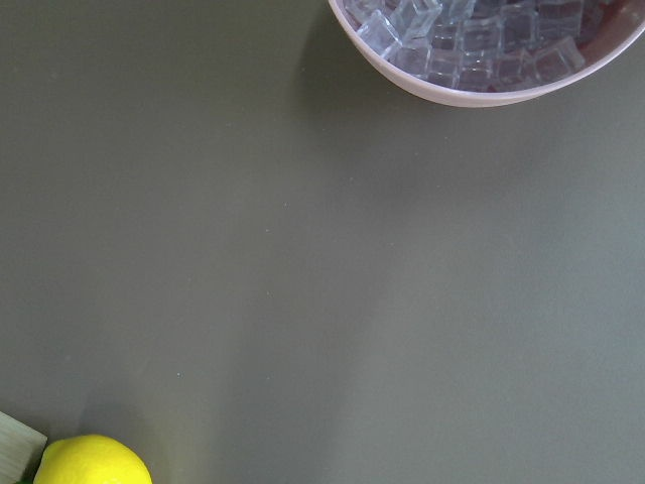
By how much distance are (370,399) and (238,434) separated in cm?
10.5

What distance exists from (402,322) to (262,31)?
249 millimetres

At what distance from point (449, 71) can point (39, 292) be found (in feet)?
1.176

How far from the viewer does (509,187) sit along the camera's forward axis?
339 mm

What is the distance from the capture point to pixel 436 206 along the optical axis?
0.345 m

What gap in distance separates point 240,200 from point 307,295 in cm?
9.1

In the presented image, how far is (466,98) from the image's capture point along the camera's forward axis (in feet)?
0.840

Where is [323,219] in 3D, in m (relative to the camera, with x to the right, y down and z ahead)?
(-0.001, -0.016, 0.355)

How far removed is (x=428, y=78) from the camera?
29.7 cm

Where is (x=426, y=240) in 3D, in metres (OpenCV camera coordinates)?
(0.076, 0.000, 0.345)

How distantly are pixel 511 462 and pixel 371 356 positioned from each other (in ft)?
0.404

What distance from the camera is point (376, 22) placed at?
0.292 meters

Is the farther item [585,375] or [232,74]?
[232,74]

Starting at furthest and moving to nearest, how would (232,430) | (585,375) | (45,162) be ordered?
(45,162) > (232,430) > (585,375)

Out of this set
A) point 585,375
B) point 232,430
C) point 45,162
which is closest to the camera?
point 585,375

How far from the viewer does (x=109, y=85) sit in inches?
14.99

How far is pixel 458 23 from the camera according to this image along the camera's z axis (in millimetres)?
294

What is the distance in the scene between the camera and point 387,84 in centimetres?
35.3

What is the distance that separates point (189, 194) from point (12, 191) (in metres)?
0.155

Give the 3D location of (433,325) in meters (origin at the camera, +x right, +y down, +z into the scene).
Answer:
(0.081, 0.062, 0.342)

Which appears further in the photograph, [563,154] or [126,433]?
[126,433]

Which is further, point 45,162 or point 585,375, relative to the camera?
point 45,162

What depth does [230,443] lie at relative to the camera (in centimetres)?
35.8
